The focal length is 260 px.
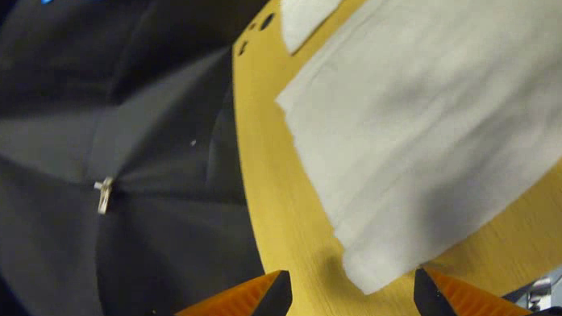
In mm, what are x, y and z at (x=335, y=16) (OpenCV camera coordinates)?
(63, -228, 309)

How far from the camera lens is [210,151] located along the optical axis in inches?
29.30

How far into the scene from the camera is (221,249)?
664 millimetres

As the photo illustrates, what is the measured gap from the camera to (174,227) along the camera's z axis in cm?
63.7

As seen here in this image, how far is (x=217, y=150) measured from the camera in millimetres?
754

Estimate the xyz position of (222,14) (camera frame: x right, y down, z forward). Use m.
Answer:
(-0.181, -0.413, 0.570)

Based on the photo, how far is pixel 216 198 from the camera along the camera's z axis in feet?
2.46

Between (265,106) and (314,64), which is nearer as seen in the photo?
(314,64)

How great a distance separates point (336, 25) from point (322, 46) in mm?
40

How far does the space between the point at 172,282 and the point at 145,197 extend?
10.11 inches

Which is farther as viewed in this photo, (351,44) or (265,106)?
(265,106)

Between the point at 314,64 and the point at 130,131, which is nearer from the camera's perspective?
the point at 314,64

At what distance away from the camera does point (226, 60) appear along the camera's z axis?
705 mm

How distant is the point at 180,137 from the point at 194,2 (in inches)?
15.99

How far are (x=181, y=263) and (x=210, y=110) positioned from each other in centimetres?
47.4

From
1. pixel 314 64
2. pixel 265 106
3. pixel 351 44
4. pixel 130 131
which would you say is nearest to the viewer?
pixel 351 44

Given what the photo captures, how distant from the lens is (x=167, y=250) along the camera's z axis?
588 mm

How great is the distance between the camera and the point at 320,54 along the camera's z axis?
298 millimetres

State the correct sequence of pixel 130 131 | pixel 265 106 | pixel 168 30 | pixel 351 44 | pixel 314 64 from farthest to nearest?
pixel 130 131 > pixel 168 30 > pixel 265 106 > pixel 314 64 > pixel 351 44

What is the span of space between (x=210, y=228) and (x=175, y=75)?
1.586 ft

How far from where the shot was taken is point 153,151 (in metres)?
0.66

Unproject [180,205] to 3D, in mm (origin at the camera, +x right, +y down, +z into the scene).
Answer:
(-291, 147, 680)

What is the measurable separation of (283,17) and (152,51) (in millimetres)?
353
